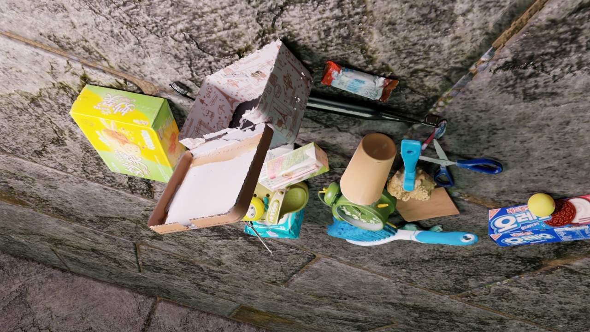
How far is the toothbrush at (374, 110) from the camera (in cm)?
62.8
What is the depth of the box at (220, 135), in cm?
56.9
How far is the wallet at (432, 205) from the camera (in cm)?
82.7
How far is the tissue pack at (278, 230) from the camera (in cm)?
94.7
